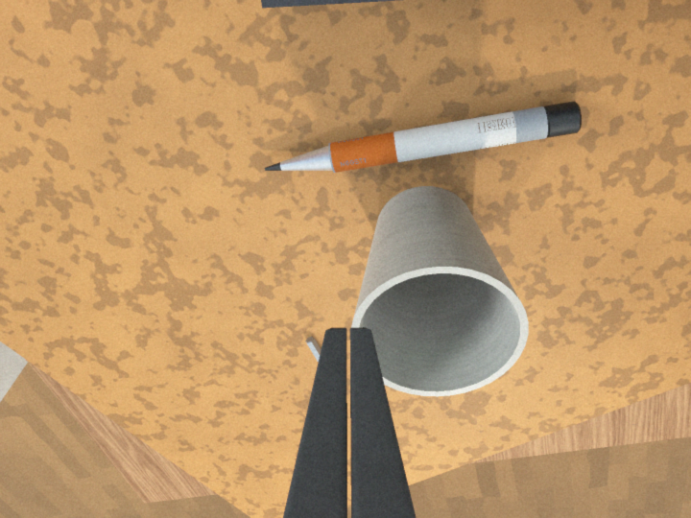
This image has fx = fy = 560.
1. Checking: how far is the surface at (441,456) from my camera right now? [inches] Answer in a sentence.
Measured from the camera, the surface at (441,456) is 15.4 inches away.
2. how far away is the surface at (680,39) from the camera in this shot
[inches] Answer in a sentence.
In this image, the depth of the surface at (680,39) is roughly 9.0 inches.
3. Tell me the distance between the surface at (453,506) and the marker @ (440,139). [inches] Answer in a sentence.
Taking depth into account, the surface at (453,506) and the marker @ (440,139) are 78.4 inches apart.
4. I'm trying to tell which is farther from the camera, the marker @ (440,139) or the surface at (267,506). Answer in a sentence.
Comparing the marker @ (440,139) with the surface at (267,506), the object at greater depth is the surface at (267,506).
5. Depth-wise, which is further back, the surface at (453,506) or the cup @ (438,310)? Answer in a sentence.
When the surface at (453,506) and the cup @ (438,310) are compared by camera distance, the farther is the surface at (453,506).
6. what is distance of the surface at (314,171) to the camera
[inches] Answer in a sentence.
In this image, the depth of the surface at (314,171) is roughly 10.6 inches.
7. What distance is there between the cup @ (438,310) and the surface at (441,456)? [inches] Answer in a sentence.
The direct distance between the cup @ (438,310) and the surface at (441,456) works out to 6.6 inches.
